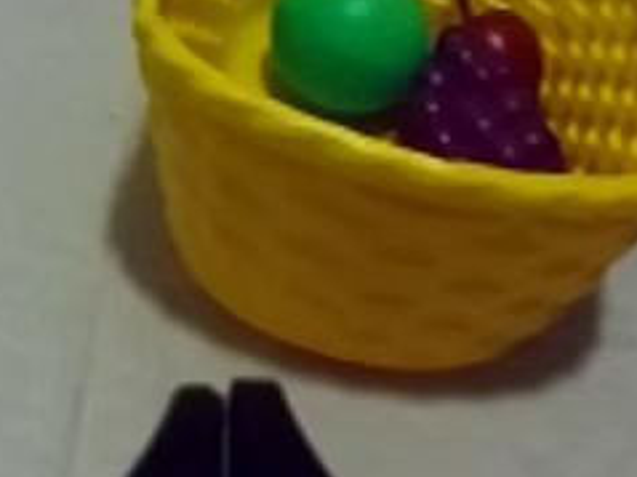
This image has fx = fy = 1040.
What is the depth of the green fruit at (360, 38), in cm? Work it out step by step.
Actual span ≈ 6.1 cm
Opposite edges: (273, 38), (427, 38)
Apparent span = 427 - 273 = 154 px
Depth = focal length × actual span / apparent span = 1040 × 6.1 / 154 = 41.2 cm
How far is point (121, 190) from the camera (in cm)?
38.0
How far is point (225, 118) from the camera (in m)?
0.271
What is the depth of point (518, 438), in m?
0.333
